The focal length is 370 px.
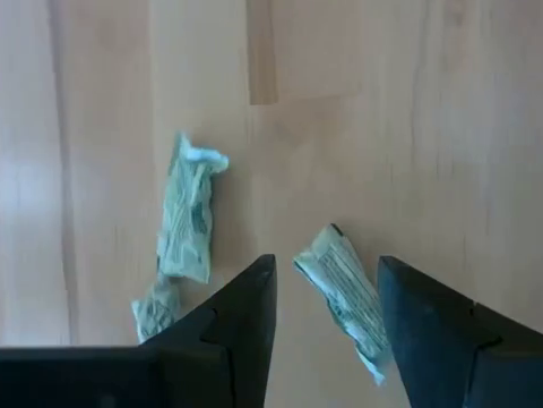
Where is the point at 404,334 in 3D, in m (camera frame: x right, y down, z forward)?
(0.031, 0.031, 0.083)

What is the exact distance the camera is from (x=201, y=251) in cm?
14.6

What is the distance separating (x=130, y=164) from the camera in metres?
0.161

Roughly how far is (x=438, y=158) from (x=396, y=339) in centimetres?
6.6

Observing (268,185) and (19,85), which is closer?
(268,185)

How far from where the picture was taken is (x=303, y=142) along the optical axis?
138 mm

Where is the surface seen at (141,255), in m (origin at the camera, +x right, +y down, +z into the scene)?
(-0.054, 0.022, 0.158)

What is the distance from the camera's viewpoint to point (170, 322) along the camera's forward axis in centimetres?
14.7

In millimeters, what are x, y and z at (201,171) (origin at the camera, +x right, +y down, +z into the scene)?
(-27, -13, 146)

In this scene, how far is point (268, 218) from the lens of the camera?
0.141 meters

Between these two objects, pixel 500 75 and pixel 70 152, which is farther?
pixel 70 152

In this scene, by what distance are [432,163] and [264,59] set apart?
0.075 m

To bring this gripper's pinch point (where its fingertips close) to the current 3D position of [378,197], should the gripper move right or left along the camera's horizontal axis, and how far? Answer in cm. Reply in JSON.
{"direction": "right", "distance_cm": 2.1}

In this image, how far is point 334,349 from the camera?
0.132m

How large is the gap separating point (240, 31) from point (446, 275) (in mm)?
120

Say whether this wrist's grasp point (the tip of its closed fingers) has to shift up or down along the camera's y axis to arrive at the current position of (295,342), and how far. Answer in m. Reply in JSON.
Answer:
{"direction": "down", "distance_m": 0.032}

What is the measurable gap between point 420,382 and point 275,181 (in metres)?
0.085

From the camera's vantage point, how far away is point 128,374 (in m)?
0.036

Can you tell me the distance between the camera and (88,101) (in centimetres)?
16.9

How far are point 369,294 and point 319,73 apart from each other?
83 millimetres

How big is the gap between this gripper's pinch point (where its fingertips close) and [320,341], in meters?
0.039

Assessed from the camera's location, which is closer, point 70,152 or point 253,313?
point 253,313

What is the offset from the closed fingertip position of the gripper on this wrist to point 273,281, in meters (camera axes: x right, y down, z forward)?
(-0.017, -0.001, -0.017)

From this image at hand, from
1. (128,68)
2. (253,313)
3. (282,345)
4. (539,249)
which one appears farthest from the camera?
(128,68)

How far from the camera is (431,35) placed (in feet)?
0.407

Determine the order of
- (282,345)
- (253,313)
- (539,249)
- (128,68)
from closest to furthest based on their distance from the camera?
(253,313), (539,249), (282,345), (128,68)

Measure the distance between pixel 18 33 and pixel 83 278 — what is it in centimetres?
12.1
